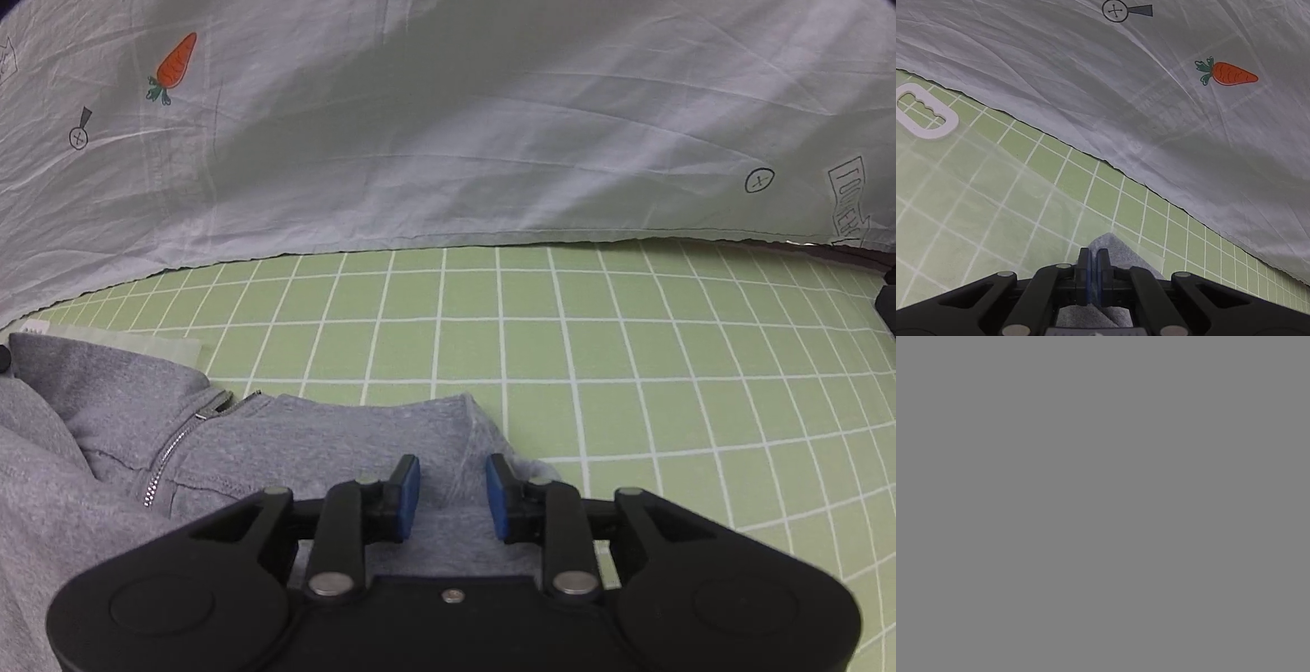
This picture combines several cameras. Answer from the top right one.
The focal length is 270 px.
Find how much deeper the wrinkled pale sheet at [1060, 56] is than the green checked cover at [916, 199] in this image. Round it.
about 4 in
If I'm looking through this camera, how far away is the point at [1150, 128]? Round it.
about 13 in
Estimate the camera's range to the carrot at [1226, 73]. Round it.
about 11 in
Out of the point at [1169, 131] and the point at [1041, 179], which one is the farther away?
the point at [1169, 131]
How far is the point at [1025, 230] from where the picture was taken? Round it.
about 9 in
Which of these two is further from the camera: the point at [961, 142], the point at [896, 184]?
the point at [961, 142]
